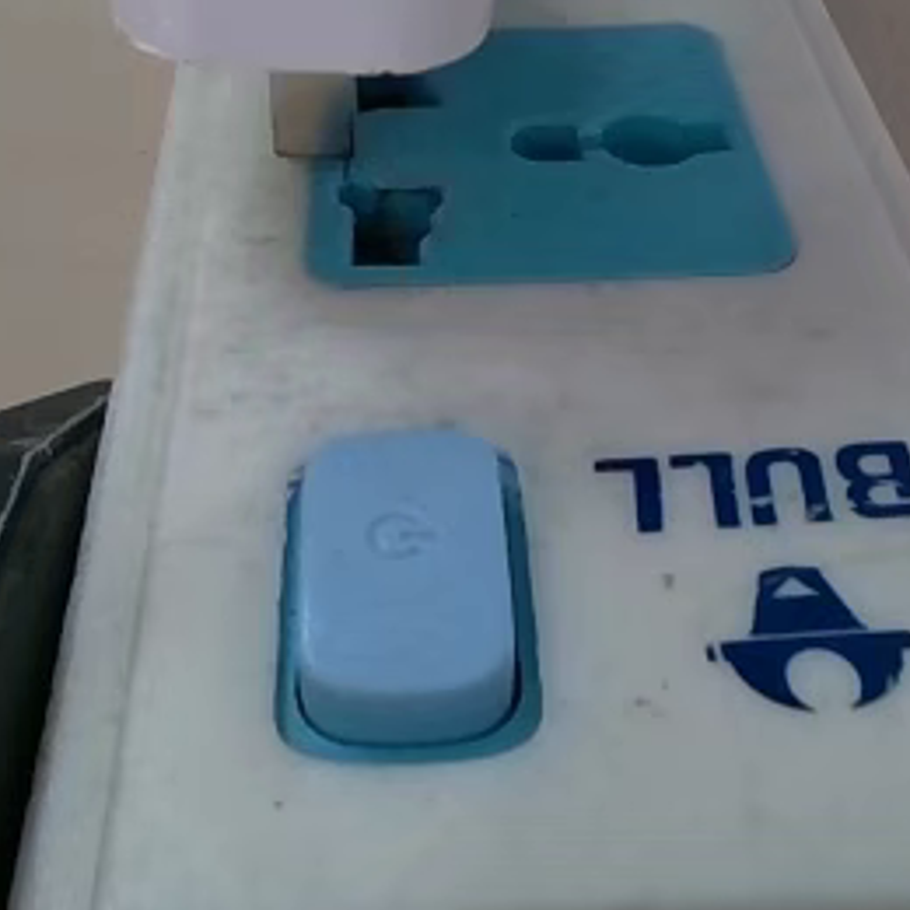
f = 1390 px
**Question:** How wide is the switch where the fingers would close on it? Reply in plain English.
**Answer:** Approximately 0.4 inches.

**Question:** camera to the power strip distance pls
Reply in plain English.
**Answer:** The depth is 2.6 inches.

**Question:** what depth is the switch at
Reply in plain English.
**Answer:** Looks like 2.7 inches.

